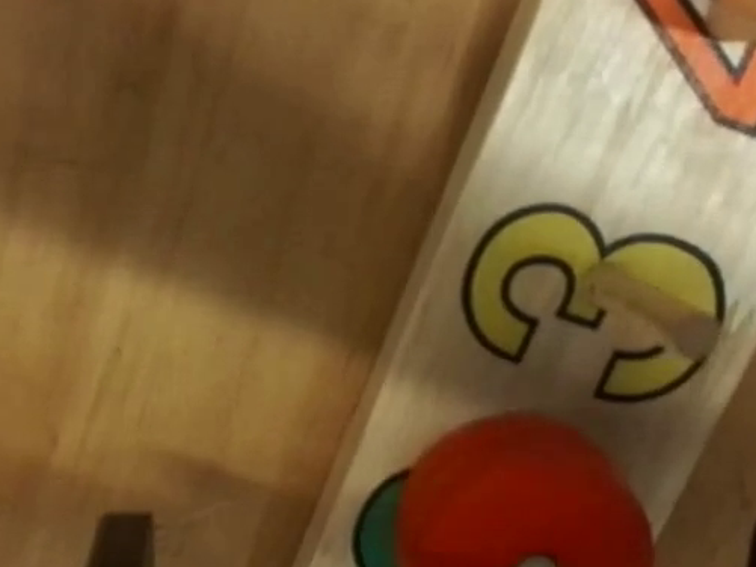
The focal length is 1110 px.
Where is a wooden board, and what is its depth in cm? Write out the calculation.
Position in the image: (666, 140)
Edge pixels: (446, 194), (752, 351)
Apparent span = √((752 − 446)² + (351 − 194)²) = 344 px
Real span ≈ 5.5 cm
Distance = focal length × real span ÷ apparent span = 1110 × 5.5 ÷ 344 = 17.7 cm
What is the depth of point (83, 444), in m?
0.187
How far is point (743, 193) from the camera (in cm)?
16.5
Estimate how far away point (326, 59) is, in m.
0.168
